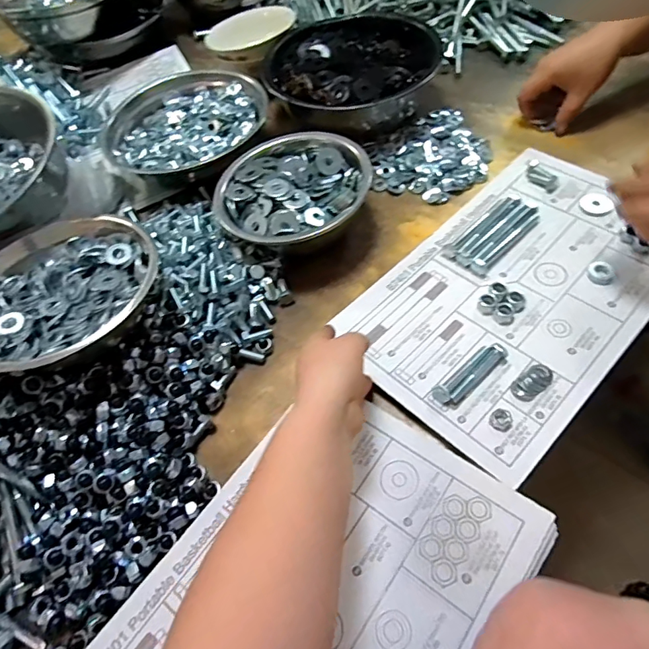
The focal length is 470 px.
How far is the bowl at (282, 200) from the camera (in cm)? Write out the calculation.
Endpoints: (213, 193), (368, 192)
Physical size ≈ 17.8 cm
Apparent size = √((368 - 213)² + (193 - 192)²) = 155 px
Distance = focal length · physical size / apparent size = 470 · 17.8 / 155 = 54.0 cm
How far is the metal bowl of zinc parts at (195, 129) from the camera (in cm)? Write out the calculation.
Endpoints: (107, 159), (262, 87)
Physical size ≈ 23.3 cm
Apparent size = √((262 - 107)² + (159 - 87)²) = 171 px
Distance = focal length · physical size / apparent size = 470 · 23.3 / 171 = 64.0 cm
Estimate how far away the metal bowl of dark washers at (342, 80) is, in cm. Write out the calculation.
Endpoints: (262, 72), (438, 71)
Physical size ≈ 24.8 cm
Apparent size = √((438 - 262)² + (72 - 71)²) = 176 px
Distance = focal length · physical size / apparent size = 470 · 24.8 / 176 = 66.2 cm
